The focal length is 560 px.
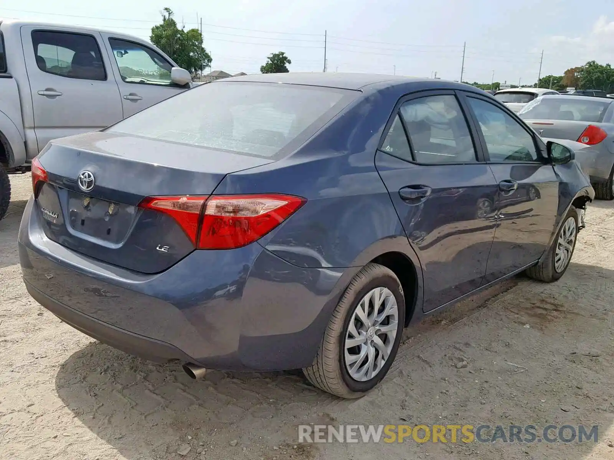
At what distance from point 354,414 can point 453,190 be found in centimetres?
137

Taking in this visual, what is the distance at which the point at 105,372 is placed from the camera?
3088 mm

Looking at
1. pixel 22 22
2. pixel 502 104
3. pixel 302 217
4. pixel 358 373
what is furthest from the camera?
pixel 22 22

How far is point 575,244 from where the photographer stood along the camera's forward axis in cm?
596

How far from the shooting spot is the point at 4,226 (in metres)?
5.84

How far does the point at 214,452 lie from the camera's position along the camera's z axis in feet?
8.17

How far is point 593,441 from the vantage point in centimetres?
275

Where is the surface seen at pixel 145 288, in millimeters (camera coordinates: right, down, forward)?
(-669, 240, 2324)

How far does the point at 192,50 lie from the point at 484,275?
81.5 metres

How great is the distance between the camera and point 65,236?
8.82 ft

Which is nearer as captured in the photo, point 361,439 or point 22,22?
point 361,439

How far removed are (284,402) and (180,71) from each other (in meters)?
4.61

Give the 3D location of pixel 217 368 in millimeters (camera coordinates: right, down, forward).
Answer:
(-384, 598, 2422)

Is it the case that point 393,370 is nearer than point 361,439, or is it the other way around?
point 361,439

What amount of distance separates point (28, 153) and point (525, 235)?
4.88 meters

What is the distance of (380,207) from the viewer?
2758 mm

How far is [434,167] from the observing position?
318 centimetres

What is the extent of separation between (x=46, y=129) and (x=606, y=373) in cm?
557

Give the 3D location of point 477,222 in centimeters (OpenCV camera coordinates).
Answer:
(105, -4, 346)

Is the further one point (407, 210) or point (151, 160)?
point (407, 210)

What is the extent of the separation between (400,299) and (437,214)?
515 mm

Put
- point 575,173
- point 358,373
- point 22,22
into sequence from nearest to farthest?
point 358,373 → point 575,173 → point 22,22

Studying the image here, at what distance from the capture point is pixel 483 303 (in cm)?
446
